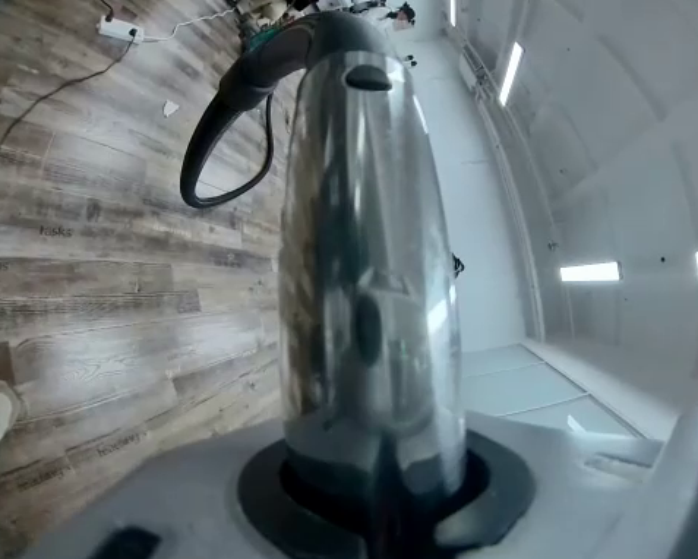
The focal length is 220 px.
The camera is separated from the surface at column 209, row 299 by 85.9 centimeters.
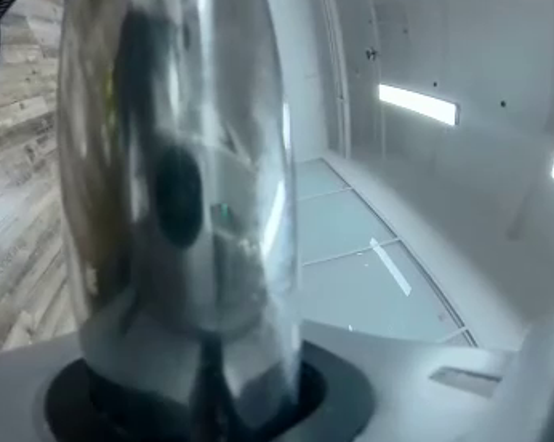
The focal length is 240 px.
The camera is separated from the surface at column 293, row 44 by 329.7 centimeters.
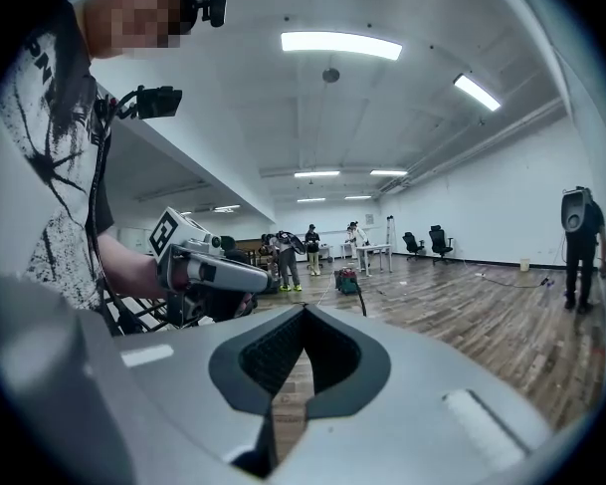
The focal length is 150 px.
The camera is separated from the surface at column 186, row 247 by 17.4 centimeters.
